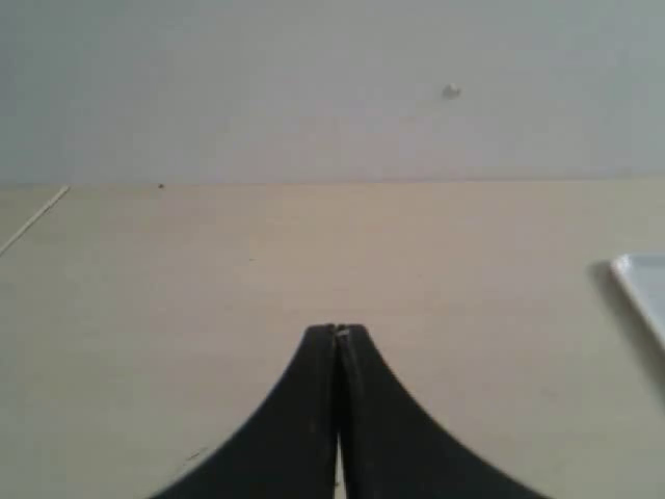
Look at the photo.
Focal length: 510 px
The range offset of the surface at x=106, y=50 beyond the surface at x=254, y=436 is 21in.
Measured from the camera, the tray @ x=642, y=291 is 18in away.
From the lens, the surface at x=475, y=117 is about 26in away.
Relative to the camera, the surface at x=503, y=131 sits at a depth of 26in.
